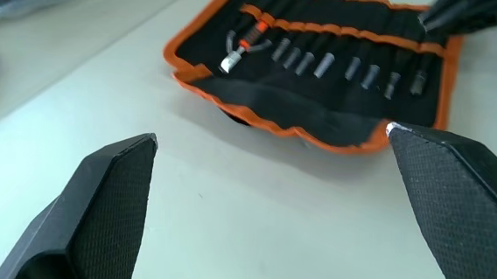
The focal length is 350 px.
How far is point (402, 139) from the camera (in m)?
0.09
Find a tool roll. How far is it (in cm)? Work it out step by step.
Position in the image: (324, 66)
Opposite edges: (192, 21), (449, 101)
Span in the image = √((449 − 192)² + (101 − 21)²) = 269 px
Real span ≈ 20.0 cm
Distance = focal length × real span ÷ span in the image = 350 × 20.0 ÷ 269 = 26.0 cm
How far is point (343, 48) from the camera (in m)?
0.27
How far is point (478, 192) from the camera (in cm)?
6.4
